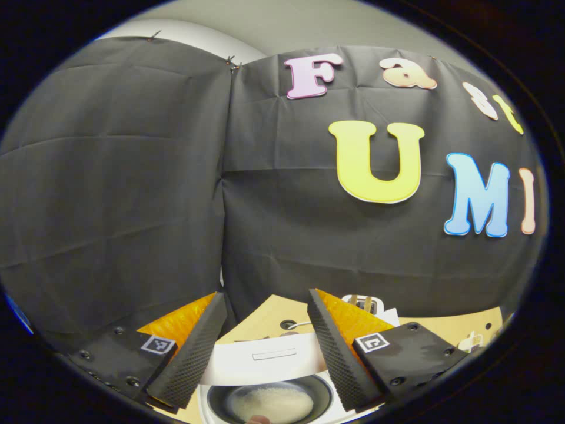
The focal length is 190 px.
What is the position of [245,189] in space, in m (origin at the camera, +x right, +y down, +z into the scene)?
(-0.170, -0.117, 0.856)

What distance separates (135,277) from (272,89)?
3.744 feet

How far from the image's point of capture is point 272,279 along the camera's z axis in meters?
0.86

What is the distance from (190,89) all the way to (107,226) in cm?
77.0

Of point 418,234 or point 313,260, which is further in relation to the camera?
point 313,260

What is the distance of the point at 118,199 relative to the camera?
472mm

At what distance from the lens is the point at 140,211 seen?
0.55 meters

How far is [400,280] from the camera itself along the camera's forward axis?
1.954 ft

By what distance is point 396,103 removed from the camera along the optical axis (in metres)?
0.53

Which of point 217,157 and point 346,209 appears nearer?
point 346,209

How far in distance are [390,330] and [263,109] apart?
968 mm

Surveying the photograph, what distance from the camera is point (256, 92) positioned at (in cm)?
79.1

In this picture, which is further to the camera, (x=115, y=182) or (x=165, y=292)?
(x=165, y=292)

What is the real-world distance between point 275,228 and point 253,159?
37.4 centimetres

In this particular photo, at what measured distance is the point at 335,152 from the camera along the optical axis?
0.68 meters

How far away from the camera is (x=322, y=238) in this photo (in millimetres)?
731

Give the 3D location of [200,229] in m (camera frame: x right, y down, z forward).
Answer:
(-0.364, 0.089, 0.784)
